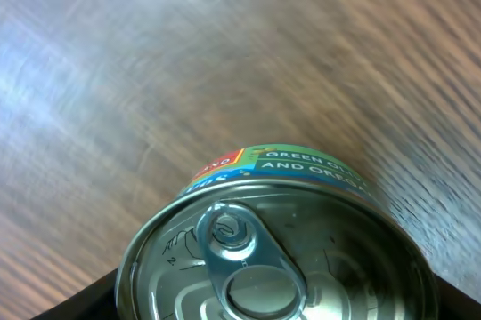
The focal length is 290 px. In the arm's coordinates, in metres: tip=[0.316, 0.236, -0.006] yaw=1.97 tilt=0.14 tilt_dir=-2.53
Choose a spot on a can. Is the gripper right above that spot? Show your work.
Can: pixel (273, 244)
Where the gripper would land: (273, 264)
Error right in the image ≈ 0.001 m
Error up in the image ≈ 0.022 m
Image right, in the arm's axes = (cos(yaw), sin(yaw)) = (cos(1.97), sin(1.97)) = (-0.389, 0.921)
Image up, in the arm's axes = (-sin(yaw), cos(yaw)) = (-0.921, -0.389)
Move = error right × image right + error up × image up = 0.001 × (-0.389, 0.921) + 0.022 × (-0.921, -0.389) = (-0.021, -0.008) m
Target = tip + move = (0.316, 0.236) + (-0.021, -0.008) = (0.295, 0.228) m
Distance to move = √((-0.021)² + (-0.008)²) = 0.022 m
Lined up (within 0.02 m)? 0.022 ≥ 0.02, so no
